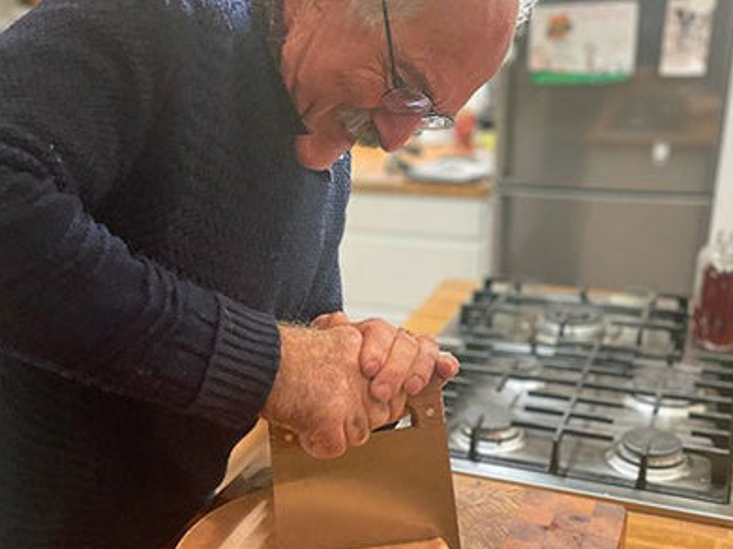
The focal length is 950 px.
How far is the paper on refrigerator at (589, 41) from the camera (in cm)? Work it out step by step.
Edges: (527, 41), (637, 41)
True span ~ 26.5 cm
Span in pixels = 637 - 527 = 110 px
Depth = focal length * true span / span in pixels = 950 * 26.5 / 110 = 228.9 cm
